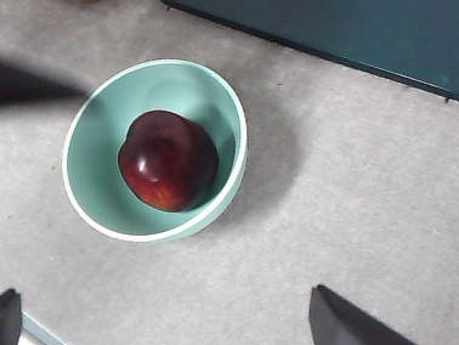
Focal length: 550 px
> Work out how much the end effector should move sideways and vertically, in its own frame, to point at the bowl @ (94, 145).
In the gripper's frame, pointing the fingers straight at the bowl @ (94, 145) calls for a shift of 50 millimeters to the left and 47 millimeters down.
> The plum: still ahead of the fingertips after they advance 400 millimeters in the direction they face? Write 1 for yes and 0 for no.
0
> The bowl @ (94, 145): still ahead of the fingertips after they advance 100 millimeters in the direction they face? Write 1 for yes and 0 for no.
1
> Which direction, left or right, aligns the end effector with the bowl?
Compared with the jaws, the bowl is off to the left.
